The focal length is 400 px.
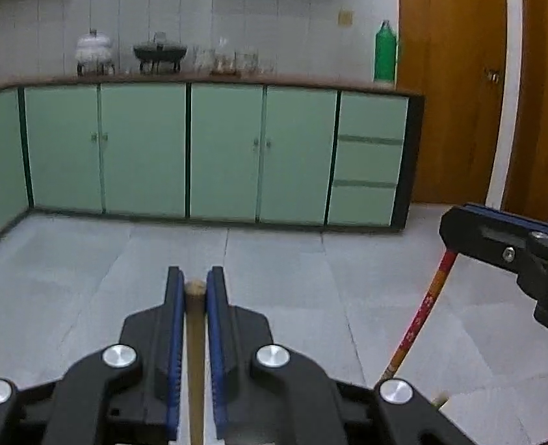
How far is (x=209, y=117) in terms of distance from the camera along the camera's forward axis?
1.87 metres

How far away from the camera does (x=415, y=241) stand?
213.3cm

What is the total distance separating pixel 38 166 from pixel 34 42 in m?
0.93

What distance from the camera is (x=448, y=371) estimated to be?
1.21 metres

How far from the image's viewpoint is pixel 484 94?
7.954ft

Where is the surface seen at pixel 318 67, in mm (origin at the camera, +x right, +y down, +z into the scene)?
(295, -929, 2296)

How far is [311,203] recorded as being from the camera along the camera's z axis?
6.821 ft

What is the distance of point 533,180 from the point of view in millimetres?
2425

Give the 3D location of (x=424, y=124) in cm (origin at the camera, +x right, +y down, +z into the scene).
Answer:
(103.0, -61.9, 248.3)

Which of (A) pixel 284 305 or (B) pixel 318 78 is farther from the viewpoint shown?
(B) pixel 318 78

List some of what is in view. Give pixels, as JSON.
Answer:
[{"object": "red patterned chopstick", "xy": [420, 323]}, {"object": "plain wooden chopstick", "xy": [195, 381]}]

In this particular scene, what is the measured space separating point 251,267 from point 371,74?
143.8 centimetres

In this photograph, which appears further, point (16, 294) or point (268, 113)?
point (268, 113)

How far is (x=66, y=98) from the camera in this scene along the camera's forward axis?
5.846 feet

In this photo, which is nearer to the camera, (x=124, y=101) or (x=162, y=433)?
(x=162, y=433)

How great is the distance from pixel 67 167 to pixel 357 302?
5.299 feet

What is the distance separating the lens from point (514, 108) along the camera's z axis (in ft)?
7.80

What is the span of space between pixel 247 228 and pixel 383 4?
5.292 feet
